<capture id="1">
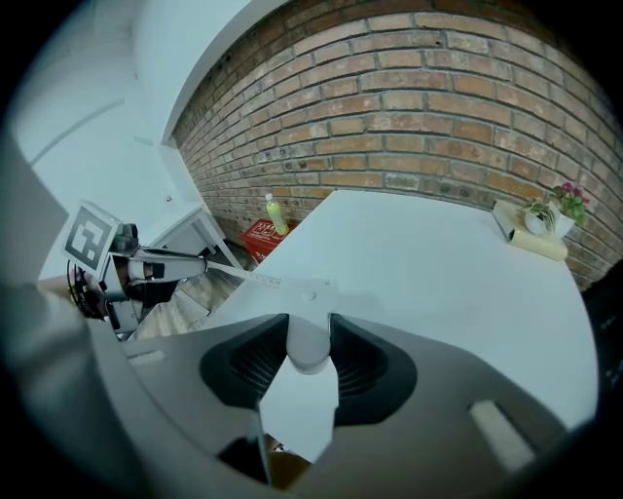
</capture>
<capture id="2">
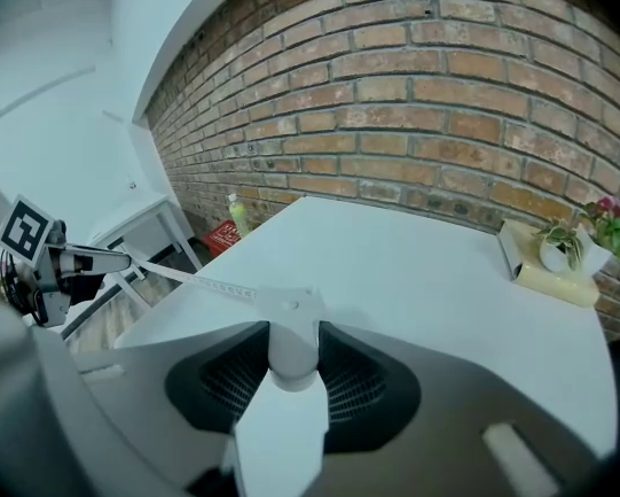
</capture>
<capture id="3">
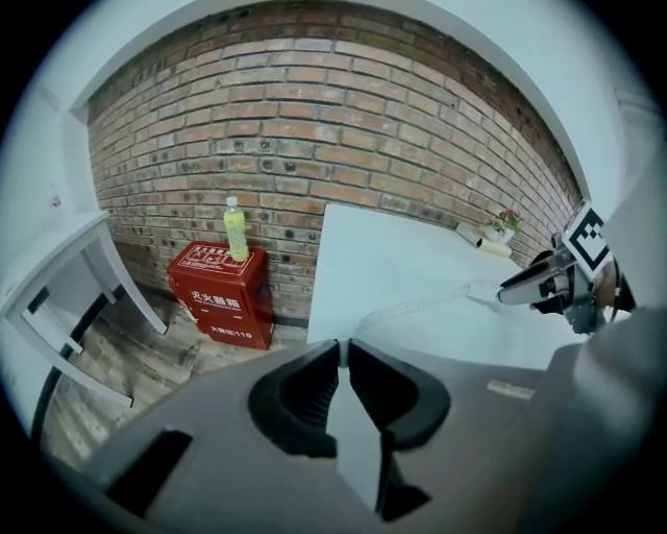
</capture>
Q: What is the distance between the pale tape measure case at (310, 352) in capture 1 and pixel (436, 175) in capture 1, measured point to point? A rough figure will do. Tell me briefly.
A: roughly 50 cm
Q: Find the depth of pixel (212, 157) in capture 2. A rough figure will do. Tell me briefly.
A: Somewhere near 70 cm.
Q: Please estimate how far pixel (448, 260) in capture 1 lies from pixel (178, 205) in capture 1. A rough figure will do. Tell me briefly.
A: Estimated: 182 cm.
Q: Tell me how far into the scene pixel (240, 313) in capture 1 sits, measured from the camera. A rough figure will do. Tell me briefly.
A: Somewhere near 23 cm.
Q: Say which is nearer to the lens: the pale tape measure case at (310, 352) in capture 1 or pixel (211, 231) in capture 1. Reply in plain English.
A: Looks like the pale tape measure case at (310, 352) in capture 1.
